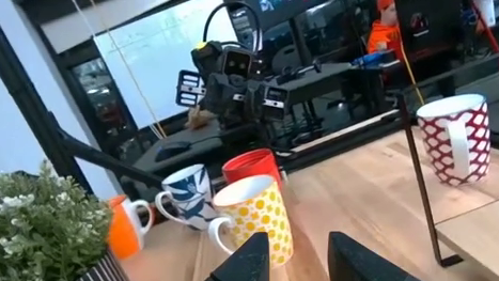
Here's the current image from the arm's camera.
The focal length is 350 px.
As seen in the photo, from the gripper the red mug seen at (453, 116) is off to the right.
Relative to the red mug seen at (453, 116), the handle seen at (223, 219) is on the left in the image.
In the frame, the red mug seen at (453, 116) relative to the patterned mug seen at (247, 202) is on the right.
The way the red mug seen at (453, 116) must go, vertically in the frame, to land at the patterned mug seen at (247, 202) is down.
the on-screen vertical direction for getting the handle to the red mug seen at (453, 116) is up
